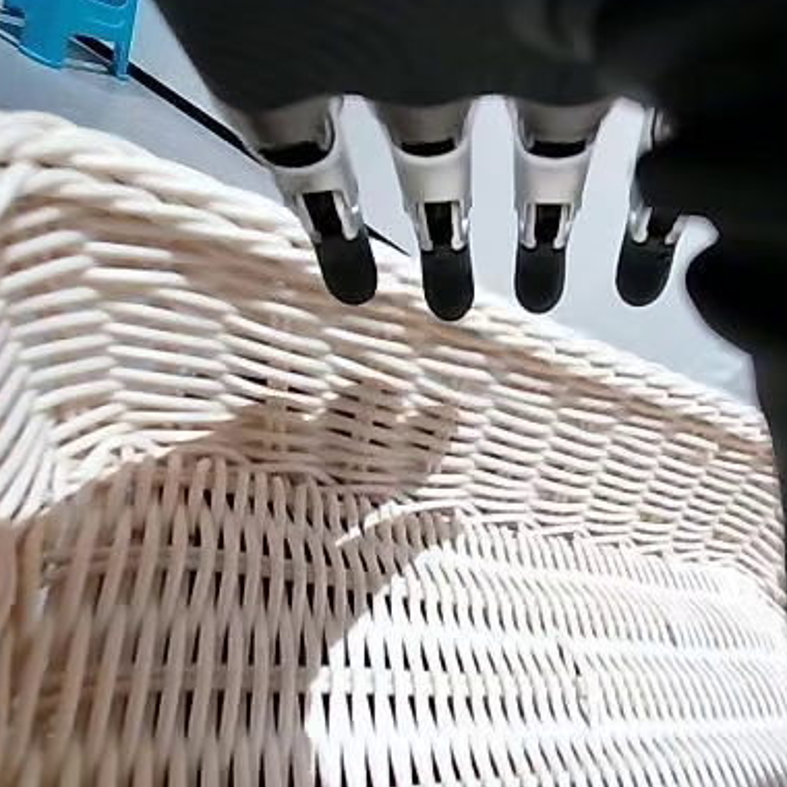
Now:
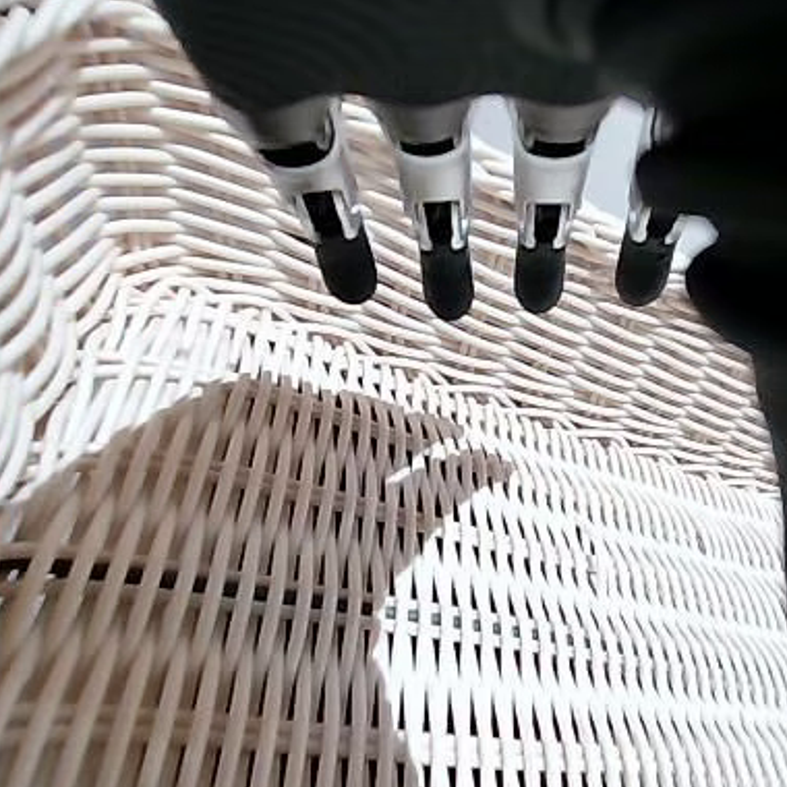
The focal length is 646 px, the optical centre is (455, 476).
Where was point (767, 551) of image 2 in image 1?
[729, 628]
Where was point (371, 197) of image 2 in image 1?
[328, 335]
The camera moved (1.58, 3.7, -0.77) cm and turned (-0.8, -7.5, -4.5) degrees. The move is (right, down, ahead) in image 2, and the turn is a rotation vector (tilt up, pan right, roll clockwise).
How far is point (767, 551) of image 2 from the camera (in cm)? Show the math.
Same point in image 1: (729, 628)
Lens distortion: small
Corrected for the turn = (729, 628) rotated by (0.8, 7.5, 4.5) degrees = (820, 654)
Parallax in y = 654 − 551 = 103 px
Pixels from centre = 654 − 476 = 178 px
Depth = (focal length × move down − pixels from centre × move ahead) / parallax = (646 × 3.7 − 178 × (-0.77)) / 103 = (2390.2 − (-137.06)) / 103 = 2527.26 / 103 = 24.5 cm
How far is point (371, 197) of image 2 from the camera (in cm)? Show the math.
Same point in image 1: (328, 335)
Lens distortion: small
Corrected for the turn = (328, 335) rotated by (0.8, 7.5, 4.5) degrees = (425, 322)
Parallax in y = 322 − 197 = 125 px
Pixels from centre = 322 − 476 = -154 px
Depth = (focal length × move down − pixels from centre × move ahead) / parallax = (646 × 3.7 − (-154) × (-0.77)) / 125 = (2390.2 − 118.58) / 125 = 2271.62 / 125 = 18.2 cm
